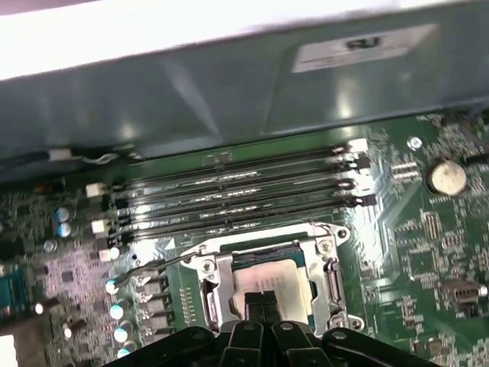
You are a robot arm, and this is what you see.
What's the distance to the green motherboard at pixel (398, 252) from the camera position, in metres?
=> Roughly 0.182 metres from the viewpoint.
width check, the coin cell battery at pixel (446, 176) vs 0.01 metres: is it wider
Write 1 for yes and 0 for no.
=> 1
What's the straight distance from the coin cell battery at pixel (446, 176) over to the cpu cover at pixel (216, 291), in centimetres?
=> Just about 15.0 centimetres.
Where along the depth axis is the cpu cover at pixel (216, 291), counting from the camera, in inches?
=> About 6.9 inches from the camera.
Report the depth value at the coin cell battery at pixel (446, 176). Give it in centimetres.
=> The depth is 17.5 centimetres.
